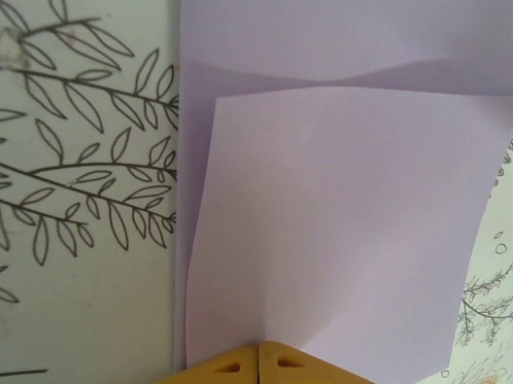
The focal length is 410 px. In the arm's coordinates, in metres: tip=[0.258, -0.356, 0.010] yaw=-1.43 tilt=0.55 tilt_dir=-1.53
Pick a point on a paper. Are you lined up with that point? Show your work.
Paper: at (344, 198)
Going straight down, the gripper lands at: (255, 360)
Offset right in the image ≈ 0.021 m
Offset up in the image ≈ 0.036 m
Image right, in the arm's axes = (cos(yaw), sin(yaw)) = (cos(-1.43), sin(-1.43)) = (0.140, -0.990)
Image up, in the arm's axes = (-sin(yaw), cos(yaw)) = (0.990, 0.140)
Move = offset right × image right + offset up × image up = 0.021 × (0.140, -0.990) + 0.036 × (0.990, 0.140) = (0.039, -0.016) m
Goal = tip + move = (0.258, -0.356) + (0.039, -0.016) = (0.297, -0.372) m
Length of the move = √(0.039² + (-0.016)²) = 0.042 m
Lined up (within 0.02 m)? 0.042 ≥ 0.02, so no
